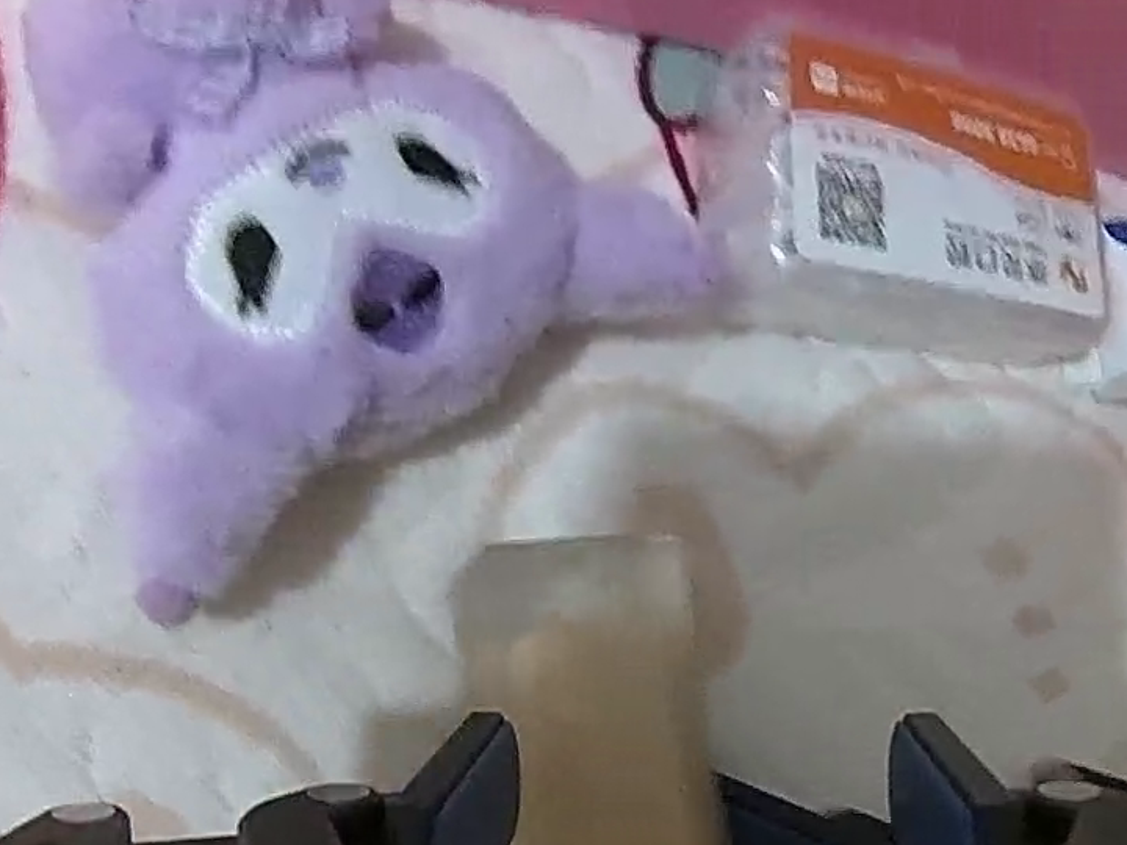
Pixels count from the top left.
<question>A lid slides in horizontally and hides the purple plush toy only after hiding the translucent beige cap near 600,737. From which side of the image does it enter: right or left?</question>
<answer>right</answer>
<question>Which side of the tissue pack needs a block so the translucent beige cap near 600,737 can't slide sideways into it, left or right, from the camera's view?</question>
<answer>left</answer>
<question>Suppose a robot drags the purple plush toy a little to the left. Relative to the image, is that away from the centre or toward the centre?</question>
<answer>away from the centre</answer>
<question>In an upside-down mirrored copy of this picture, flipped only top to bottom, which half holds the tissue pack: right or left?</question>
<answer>right</answer>
